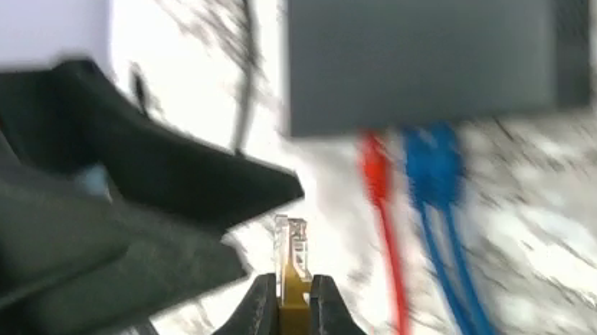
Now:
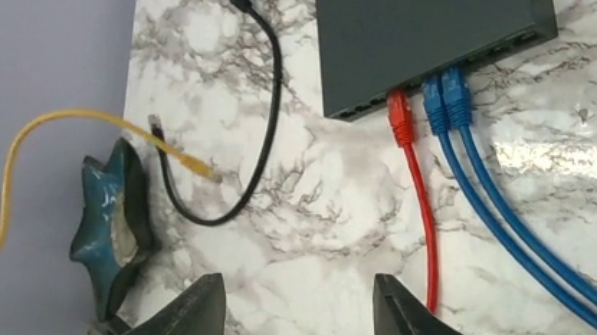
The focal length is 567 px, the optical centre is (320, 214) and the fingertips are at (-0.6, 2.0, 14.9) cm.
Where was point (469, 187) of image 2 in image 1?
[446, 282]
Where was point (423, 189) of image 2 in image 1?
[395, 260]
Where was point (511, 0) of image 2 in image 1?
[524, 51]
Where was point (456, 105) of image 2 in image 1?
[438, 178]
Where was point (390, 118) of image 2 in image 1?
[361, 166]
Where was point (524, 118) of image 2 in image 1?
[530, 216]
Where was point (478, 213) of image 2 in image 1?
[454, 318]
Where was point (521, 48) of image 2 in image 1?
[535, 113]
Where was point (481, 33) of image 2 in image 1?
[479, 91]
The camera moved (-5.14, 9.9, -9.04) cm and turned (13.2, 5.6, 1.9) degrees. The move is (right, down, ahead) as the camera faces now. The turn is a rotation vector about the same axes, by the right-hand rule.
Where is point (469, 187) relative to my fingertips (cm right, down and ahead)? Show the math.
Same point in image 1: (446, 282)
Lens distortion: small
Corrected for the turn = (446, 282) rotated by (-13.2, -5.6, -1.9) degrees = (398, 415)
Shift in y = 415 - 187 = 228 px
Pixels from centre = 415 - 214 = 201 px
Depth = (focal length × move down - pixels from centre × move ahead) / shift = (567 × 9.9 - 201 × (-9.04)) / 228 = (5613.3 - (-1817.04)) / 228 = 7430.34 / 228 = 32.6 cm
Right of the camera = (x - centre x) × depth / focal length = (469 - 320) × 32.6 / 567 = 8.6 cm
Down from the camera = (y - centre y) × depth / focal length = (187 - 214) × 32.6 / 567 = -1.6 cm
From the fingertips = (right, down, depth) - fingertips = (8.6, -1.6, 32.6) - (-0.6, 2.0, 14.9) = (9.2, -3.6, 17.7) cm
Is that point where the fingertips would close? no
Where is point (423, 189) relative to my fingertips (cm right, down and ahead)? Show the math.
Same point in image 1: (395, 260)
Lens distortion: small
Corrected for the turn = (395, 260) rotated by (-13.2, -5.6, -1.9) degrees = (345, 394)
Shift in y = 394 - 189 = 205 px
Pixels from centre = 394 - 214 = 180 px
Depth = (focal length × move down - pixels from centre × move ahead) / shift = (567 × 9.9 - 180 × (-9.04)) / 205 = (5613.3 - (-1627.2)) / 205 = 7240.5 / 205 = 35.3 cm
Right of the camera = (x - centre x) × depth / focal length = (423 - 320) × 35.3 / 567 = 6.4 cm
Down from the camera = (y - centre y) × depth / focal length = (189 - 214) × 35.3 / 567 = -1.6 cm
From the fingertips = (right, down, depth) - fingertips = (6.4, -1.6, 35.3) - (-0.6, 2.0, 14.9) = (7.0, -3.6, 20.4) cm
Is that point where the fingertips would close? no
